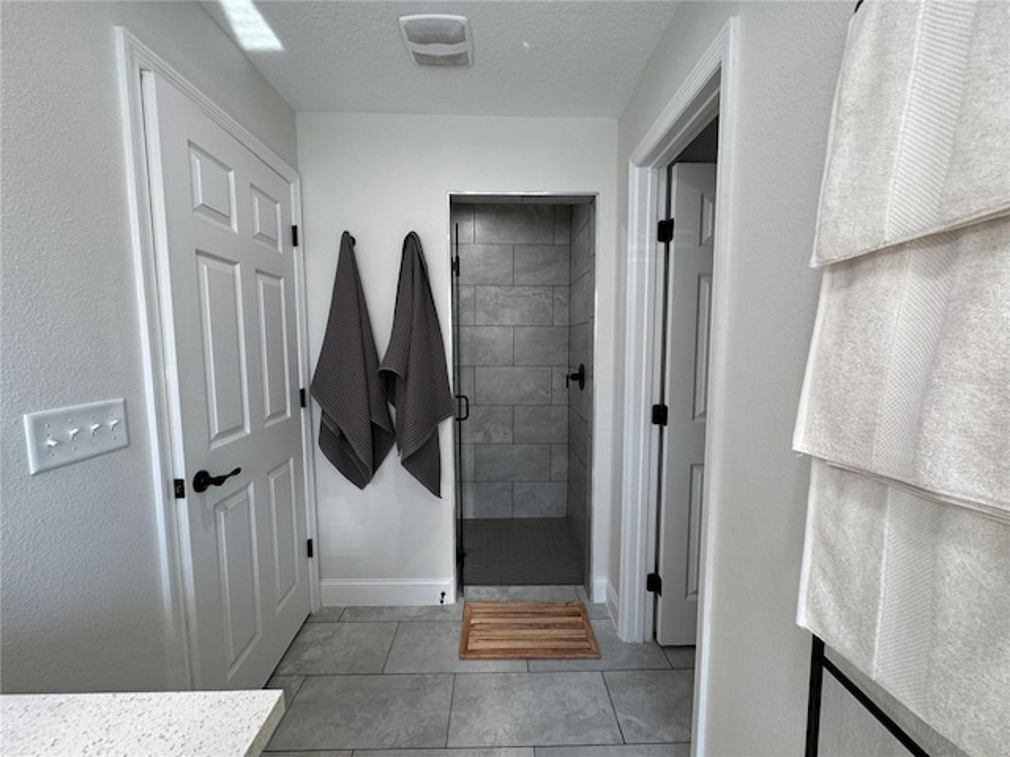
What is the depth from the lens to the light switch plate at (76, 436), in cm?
89.1
